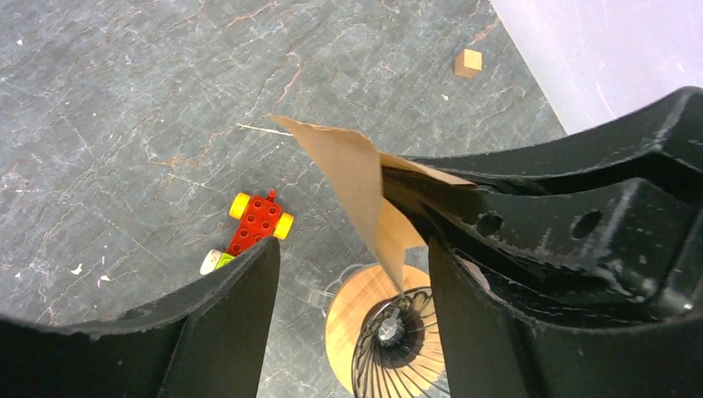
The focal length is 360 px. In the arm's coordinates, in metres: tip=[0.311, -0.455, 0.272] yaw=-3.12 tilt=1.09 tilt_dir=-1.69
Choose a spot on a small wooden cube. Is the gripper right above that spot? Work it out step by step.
Small wooden cube: pixel (469, 58)
Spot straight below the gripper: (294, 259)
Gap right in the image ≈ 0.214 m
Gap up in the image ≈ 0.253 m
Image right, in the arm's axes = (cos(yaw), sin(yaw)) = (cos(-3.12), sin(-3.12)) = (-1.000, -0.022)
Image up, in the arm's axes = (-sin(yaw), cos(yaw)) = (0.022, -1.000)
Move = gap right × image right + gap up × image up = 0.214 × (-1.000, -0.022) + 0.253 × (0.022, -1.000) = (-0.208, -0.258) m
Target = tip + move = (0.311, -0.455) + (-0.208, -0.258) = (0.103, -0.713) m
Distance to move = √((-0.208)² + (-0.258)²) = 0.331 m
Lined up (within 0.02 m)? 0.331 ≥ 0.02, so no
